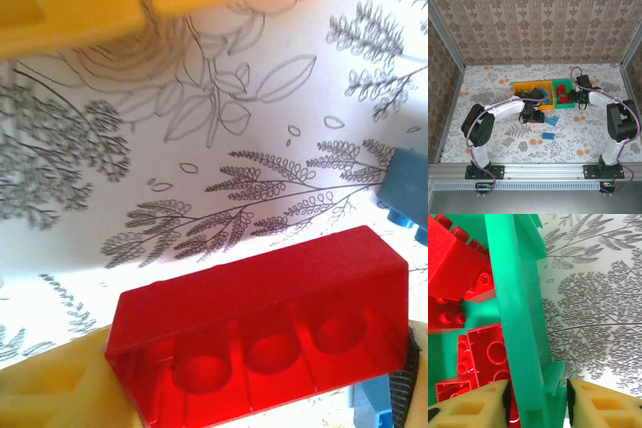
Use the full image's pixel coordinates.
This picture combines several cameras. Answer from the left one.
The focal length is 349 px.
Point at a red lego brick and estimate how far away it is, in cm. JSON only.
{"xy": [260, 330], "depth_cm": 7.6}
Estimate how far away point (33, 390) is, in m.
0.069
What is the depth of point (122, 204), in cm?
10.7
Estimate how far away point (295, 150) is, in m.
0.112
